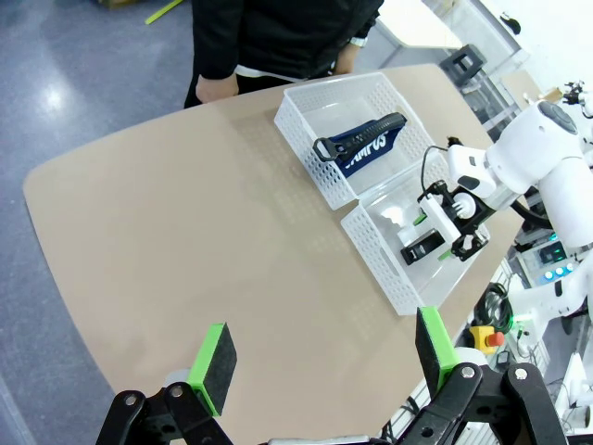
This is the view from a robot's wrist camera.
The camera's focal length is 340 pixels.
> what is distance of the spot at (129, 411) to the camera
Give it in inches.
3.1 inches
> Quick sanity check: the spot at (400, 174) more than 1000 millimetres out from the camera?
no
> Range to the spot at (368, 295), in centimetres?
53.7 centimetres
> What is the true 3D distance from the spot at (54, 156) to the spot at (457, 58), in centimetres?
379.2 centimetres
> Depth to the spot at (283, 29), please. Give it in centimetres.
58.1 centimetres
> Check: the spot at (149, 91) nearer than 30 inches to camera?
no
